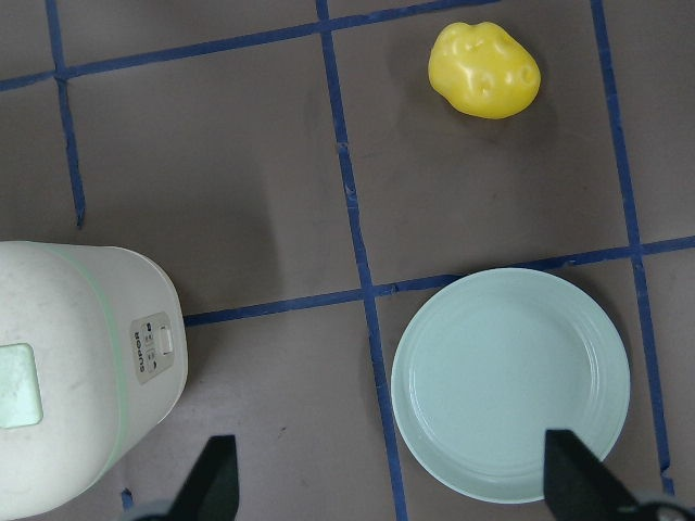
how far between the small control panel at [156, 344] and the point at [200, 21]
(in centimeters) Number only.
29.1

What's the z-distance of the small control panel at [156, 344] from the camera, in centimeters? Number only.
36.7

Camera distance of the point at [257, 338], in centimeters? Number only.
45.8

Please report the distance between the lens and the point at [465, 250]. (in centimeters) Number only.
45.1

